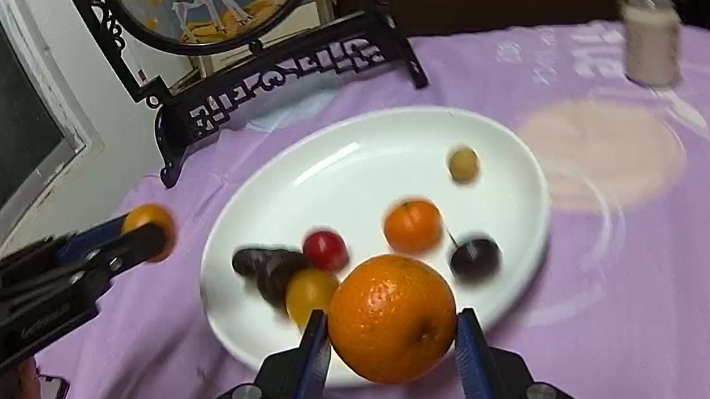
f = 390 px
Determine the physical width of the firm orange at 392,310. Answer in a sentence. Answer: The real width of the firm orange at 392,310 is roughly 3.8 cm.
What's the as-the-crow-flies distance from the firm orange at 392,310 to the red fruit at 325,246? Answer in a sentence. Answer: The segment joining the firm orange at 392,310 and the red fruit at 325,246 has a length of 16.0 cm.
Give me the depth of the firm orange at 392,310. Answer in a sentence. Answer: From the lens, the firm orange at 392,310 is about 10.6 cm away.
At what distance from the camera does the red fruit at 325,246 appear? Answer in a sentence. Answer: In camera coordinates, the red fruit at 325,246 has a depth of 25.8 cm.
